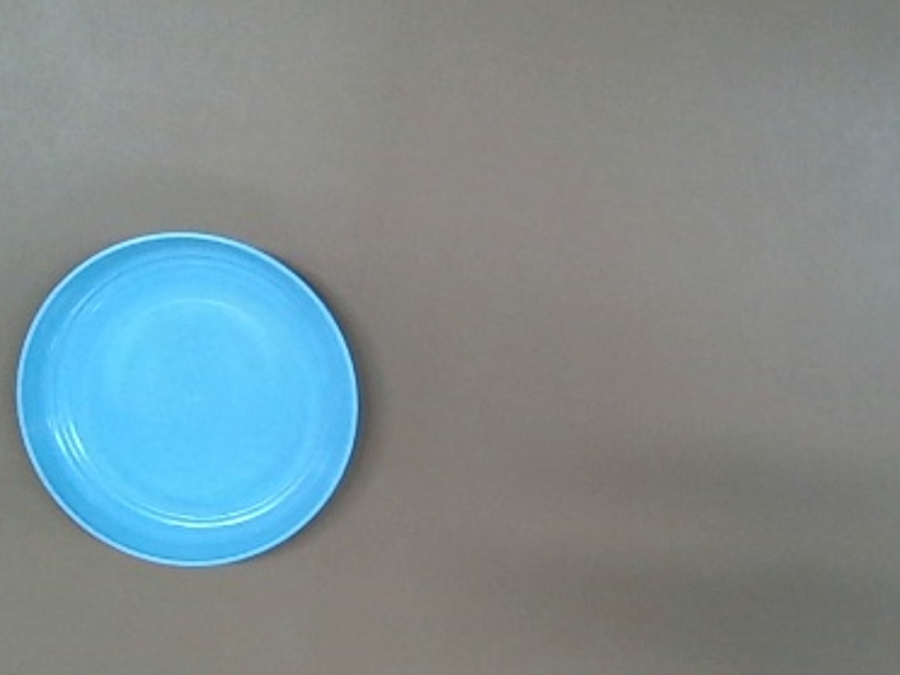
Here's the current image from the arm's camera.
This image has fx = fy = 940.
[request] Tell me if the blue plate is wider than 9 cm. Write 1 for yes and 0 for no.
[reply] 1
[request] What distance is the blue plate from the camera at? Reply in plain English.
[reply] I'd estimate 56.1 cm.
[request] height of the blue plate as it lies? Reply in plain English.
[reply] Its top is 1.7 cm up.
